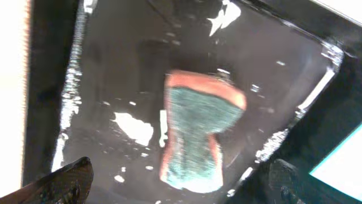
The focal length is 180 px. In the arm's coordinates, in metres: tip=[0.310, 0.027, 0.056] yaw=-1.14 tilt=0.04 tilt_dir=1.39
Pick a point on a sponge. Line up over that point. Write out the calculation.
Sponge: pixel (201, 136)
Going straight down, the gripper lands at: (182, 129)
Error right in the picture: about 0.013 m
Error up in the picture: about -0.004 m
Picture right, in the arm's axes = (cos(yaw), sin(yaw)) = (cos(-1.14), sin(-1.14)) = (0.418, -0.909)
Picture up, in the arm's axes = (-sin(yaw), cos(yaw)) = (0.909, 0.418)
Move = error right * picture right + error up * picture up = 0.013 * (0.418, -0.909) + (-0.004) * (0.909, 0.418) = (0.002, -0.013) m
New position = tip + move = (0.310, 0.027) + (0.002, -0.013) = (0.312, 0.014) m
Length of the move = sqrt(0.002^2 + (-0.013)^2) = 0.013 m
Lined up to begin with (within 0.02 m)? 0.013 < 0.02, so yes
